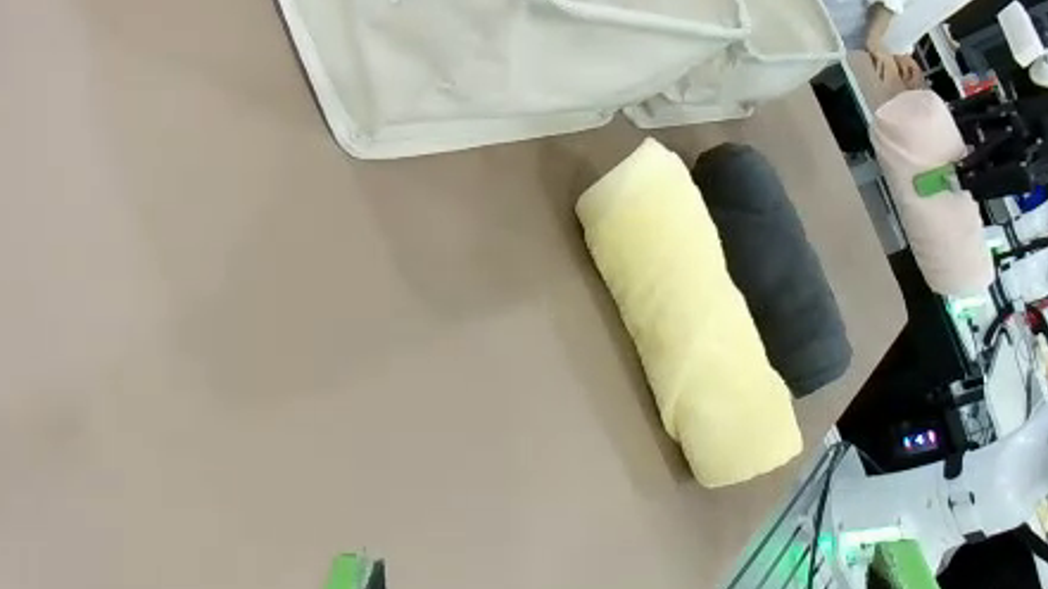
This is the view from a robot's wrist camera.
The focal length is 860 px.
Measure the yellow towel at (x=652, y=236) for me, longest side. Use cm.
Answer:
20.9cm or so.
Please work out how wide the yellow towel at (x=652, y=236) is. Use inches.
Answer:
Something like 2.8in.
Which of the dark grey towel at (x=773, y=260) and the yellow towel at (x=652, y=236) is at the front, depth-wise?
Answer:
The yellow towel, I think.
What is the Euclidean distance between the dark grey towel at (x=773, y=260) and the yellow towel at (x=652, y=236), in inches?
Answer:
Straight line: 6.6in.
